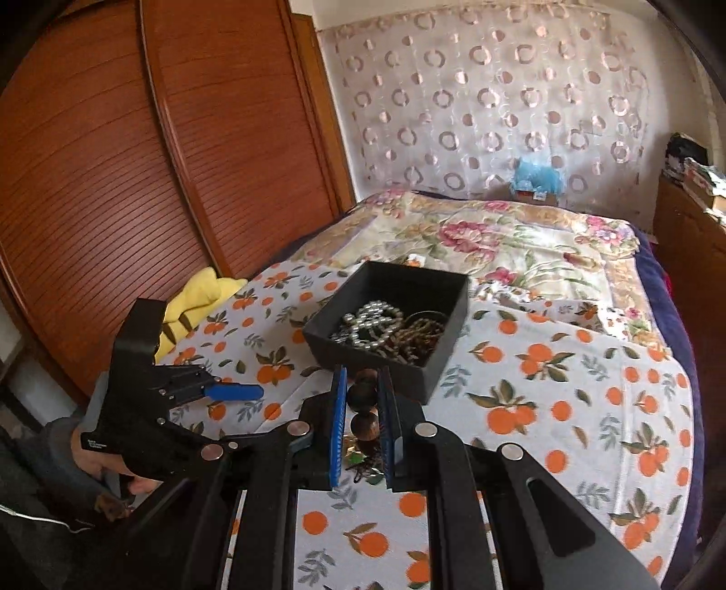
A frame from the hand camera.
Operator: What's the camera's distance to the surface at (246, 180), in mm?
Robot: 925 mm
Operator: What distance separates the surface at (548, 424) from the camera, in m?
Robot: 0.182 m
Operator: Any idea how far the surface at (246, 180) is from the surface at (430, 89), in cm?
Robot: 145.9 cm
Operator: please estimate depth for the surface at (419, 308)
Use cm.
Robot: 31.4 cm
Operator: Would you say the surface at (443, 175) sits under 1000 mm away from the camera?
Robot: No
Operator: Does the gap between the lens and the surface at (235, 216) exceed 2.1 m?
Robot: No
